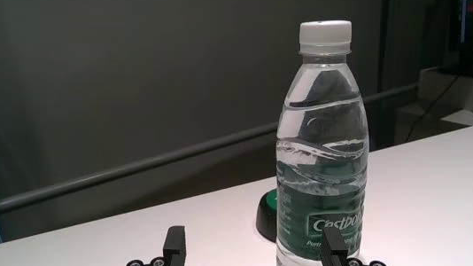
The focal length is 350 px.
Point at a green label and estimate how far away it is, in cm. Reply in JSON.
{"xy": [304, 214], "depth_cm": 23.4}
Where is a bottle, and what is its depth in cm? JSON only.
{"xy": [321, 147], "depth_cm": 21.6}
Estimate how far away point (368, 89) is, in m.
1.277
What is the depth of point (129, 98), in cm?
86.5
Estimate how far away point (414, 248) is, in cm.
35.2
